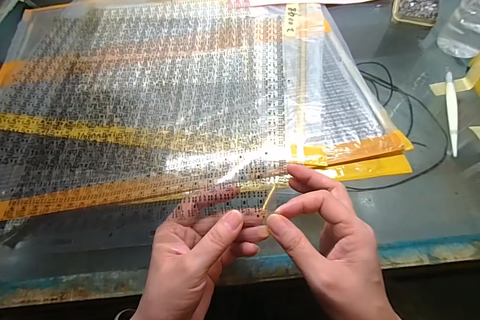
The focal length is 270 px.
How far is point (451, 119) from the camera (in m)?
0.33
